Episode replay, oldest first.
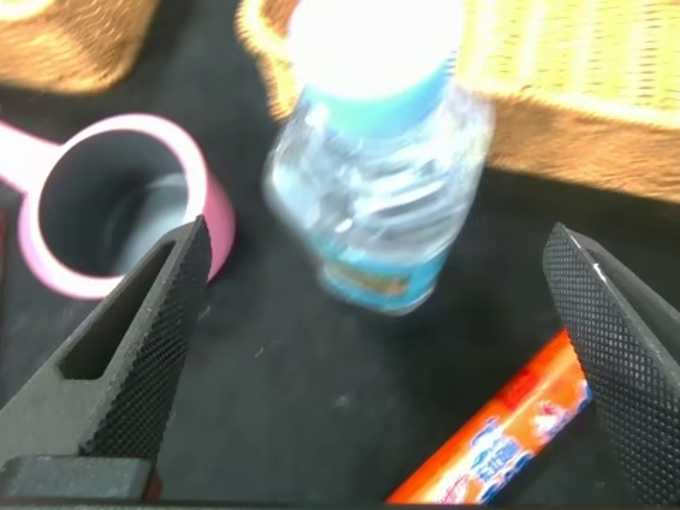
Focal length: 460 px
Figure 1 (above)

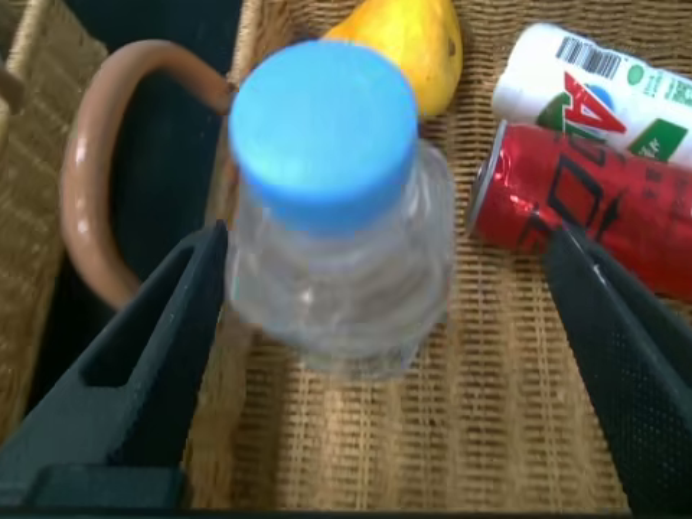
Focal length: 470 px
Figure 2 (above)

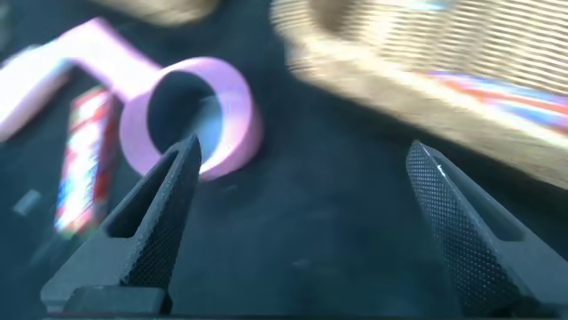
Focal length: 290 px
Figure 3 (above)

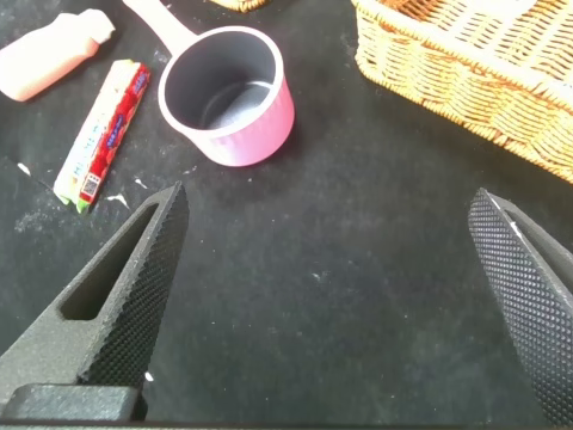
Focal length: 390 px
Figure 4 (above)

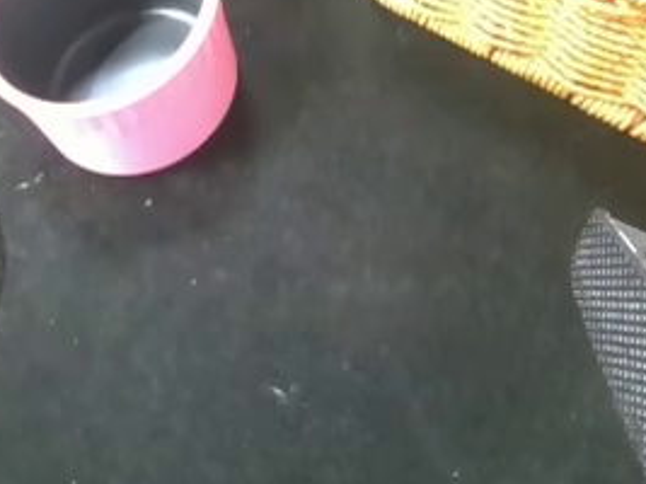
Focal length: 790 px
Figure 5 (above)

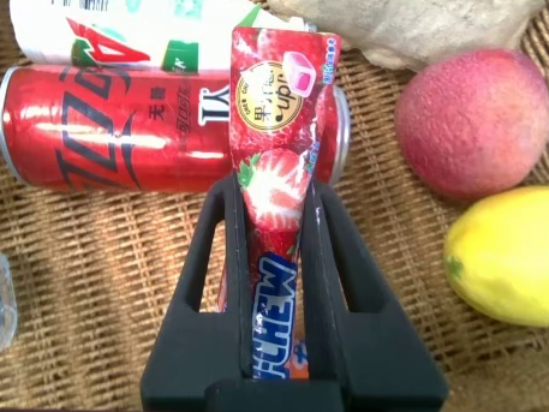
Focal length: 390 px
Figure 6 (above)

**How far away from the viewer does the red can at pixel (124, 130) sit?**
15.8cm

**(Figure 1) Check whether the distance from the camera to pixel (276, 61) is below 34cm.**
yes

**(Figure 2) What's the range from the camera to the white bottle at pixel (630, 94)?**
21.9cm

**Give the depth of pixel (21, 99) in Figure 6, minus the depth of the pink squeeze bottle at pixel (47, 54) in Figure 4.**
-20.5cm

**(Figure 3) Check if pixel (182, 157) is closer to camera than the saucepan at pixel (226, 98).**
yes

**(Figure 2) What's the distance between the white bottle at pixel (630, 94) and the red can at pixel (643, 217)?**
6.6cm

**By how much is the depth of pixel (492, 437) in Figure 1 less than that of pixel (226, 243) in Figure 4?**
8.4cm

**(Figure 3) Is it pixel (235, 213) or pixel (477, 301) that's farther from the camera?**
pixel (235, 213)

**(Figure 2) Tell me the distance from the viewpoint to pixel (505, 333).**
23.9cm

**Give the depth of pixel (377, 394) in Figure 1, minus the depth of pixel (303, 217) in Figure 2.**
14.9cm

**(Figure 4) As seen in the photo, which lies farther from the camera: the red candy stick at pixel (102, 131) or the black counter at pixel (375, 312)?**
the red candy stick

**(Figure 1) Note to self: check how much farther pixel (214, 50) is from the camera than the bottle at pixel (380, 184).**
18.4cm

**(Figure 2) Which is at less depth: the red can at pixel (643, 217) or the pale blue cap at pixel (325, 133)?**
the pale blue cap

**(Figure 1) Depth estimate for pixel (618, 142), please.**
20.7cm

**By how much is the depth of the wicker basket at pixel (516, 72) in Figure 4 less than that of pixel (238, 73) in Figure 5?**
11.4cm

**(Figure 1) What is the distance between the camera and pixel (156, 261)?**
10.6cm

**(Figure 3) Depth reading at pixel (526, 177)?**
21.4cm

